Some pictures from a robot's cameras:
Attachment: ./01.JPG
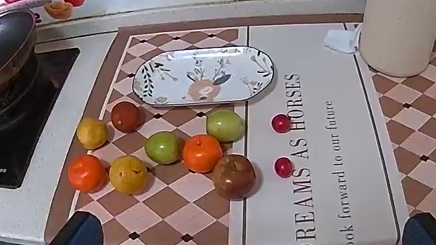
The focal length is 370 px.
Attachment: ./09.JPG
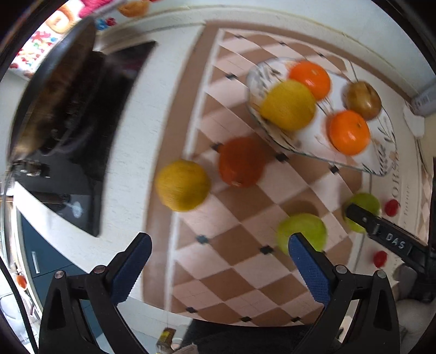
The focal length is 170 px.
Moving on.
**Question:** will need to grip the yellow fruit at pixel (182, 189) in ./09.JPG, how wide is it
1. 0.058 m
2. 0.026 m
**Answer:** 1.

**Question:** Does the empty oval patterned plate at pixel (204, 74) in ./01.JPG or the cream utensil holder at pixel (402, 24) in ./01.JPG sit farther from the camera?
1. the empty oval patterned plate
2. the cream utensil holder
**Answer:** 1.

